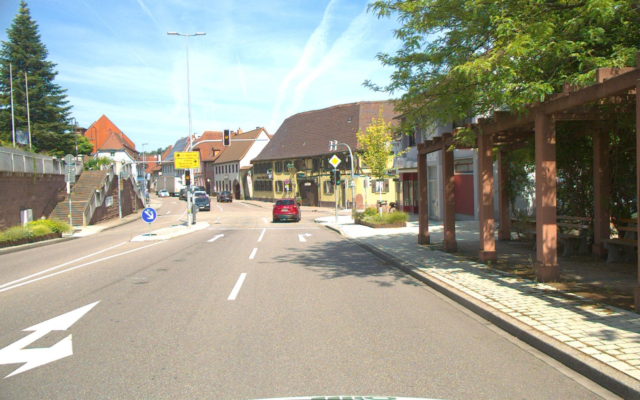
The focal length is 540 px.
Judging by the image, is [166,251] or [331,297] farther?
[166,251]

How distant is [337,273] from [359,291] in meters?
2.47

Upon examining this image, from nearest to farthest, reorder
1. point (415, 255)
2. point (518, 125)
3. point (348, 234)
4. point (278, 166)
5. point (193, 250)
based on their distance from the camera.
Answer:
point (518, 125) → point (415, 255) → point (193, 250) → point (348, 234) → point (278, 166)

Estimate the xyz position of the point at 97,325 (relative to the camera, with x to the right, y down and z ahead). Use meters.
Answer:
(-2.77, 1.50, 6.56)

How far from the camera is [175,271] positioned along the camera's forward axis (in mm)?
11555

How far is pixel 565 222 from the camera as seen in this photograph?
13.3 meters

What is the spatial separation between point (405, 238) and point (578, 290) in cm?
1050

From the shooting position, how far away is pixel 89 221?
39.3 metres

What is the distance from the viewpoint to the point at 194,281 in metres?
10.2

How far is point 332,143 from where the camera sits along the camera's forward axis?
54944 mm

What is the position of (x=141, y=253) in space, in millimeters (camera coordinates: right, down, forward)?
(-5359, 1579, 15722)

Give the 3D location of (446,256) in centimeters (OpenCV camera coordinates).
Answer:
(291, 136, 1294)

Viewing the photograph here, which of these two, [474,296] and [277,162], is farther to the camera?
[277,162]

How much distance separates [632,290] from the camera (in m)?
6.80

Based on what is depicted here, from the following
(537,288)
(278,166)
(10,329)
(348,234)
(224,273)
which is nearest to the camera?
(10,329)

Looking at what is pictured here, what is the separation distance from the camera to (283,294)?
345 inches

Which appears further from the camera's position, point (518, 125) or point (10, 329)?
point (518, 125)

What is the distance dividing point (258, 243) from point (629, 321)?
14324 mm

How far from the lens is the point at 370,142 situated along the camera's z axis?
28.2 m

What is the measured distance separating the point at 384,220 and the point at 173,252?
13.0 metres

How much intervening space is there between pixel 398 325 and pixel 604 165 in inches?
301

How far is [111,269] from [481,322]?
8.54 meters

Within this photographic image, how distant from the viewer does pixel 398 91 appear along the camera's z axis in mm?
13019
